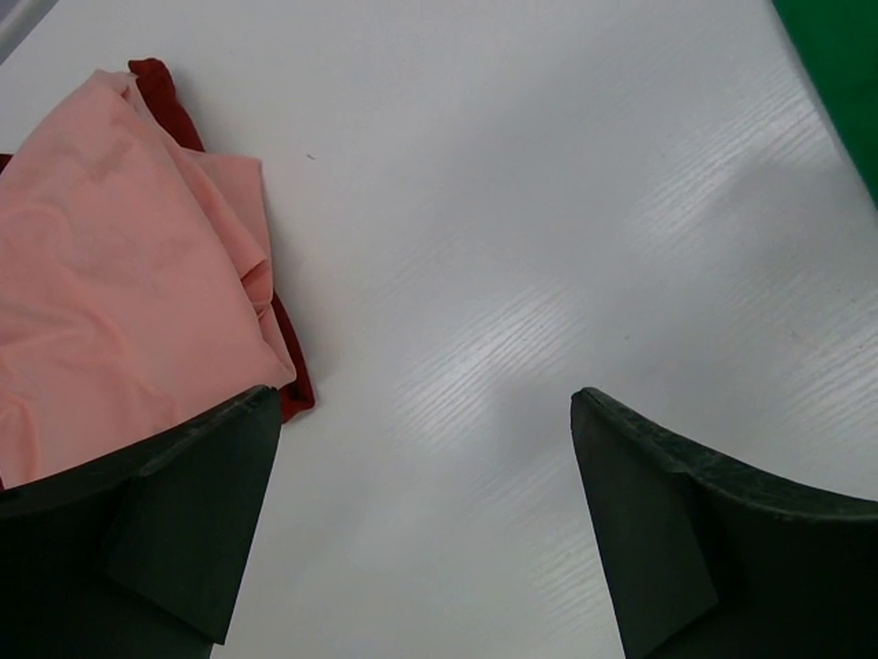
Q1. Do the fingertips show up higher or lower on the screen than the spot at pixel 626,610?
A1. The fingertips are higher in the image.

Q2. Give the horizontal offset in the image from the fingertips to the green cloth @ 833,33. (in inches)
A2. Looks like 8.2 in to the right.

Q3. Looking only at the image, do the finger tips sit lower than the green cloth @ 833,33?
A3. Yes.

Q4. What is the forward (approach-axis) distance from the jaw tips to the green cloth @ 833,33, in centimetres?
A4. Close to 21.2 cm.

